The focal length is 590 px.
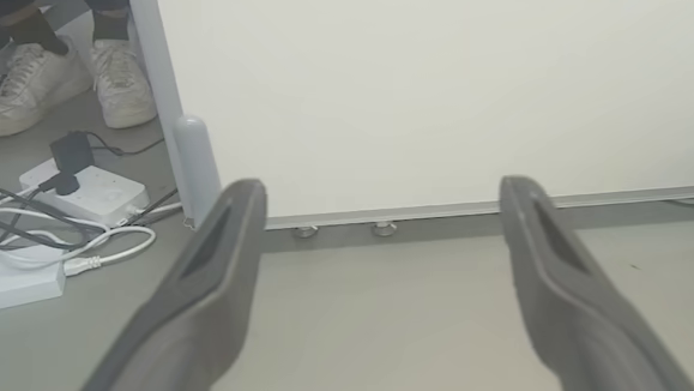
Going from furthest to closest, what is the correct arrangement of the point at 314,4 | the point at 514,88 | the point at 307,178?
the point at 307,178
the point at 514,88
the point at 314,4

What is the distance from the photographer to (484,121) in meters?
0.735

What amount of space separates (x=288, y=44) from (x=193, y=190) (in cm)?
23.6

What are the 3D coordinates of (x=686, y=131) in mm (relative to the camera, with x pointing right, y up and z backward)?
(456, 85, -747)

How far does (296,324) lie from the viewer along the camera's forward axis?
0.776 meters

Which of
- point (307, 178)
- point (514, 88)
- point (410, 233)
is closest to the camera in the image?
point (514, 88)

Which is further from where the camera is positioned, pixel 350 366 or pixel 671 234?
pixel 671 234

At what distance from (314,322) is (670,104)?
21.33 inches

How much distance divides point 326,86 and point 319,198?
6.60 inches

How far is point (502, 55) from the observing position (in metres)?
0.680

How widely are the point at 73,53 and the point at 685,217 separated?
132.3 centimetres

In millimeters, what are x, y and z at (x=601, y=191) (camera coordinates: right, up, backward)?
(359, 5, -802)

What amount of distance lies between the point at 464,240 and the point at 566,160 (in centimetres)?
19.6

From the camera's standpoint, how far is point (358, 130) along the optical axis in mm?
740

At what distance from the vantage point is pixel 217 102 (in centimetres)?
71.7

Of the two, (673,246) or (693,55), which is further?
(673,246)

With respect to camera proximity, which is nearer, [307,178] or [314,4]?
[314,4]

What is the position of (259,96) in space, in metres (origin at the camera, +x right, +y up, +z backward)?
(-0.103, 0.120, -0.711)

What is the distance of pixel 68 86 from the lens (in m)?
1.394

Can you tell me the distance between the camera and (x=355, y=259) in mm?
864

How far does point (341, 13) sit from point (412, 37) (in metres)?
0.087

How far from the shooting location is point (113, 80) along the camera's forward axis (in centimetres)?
128.8

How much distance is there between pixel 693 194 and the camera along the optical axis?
81.2 cm
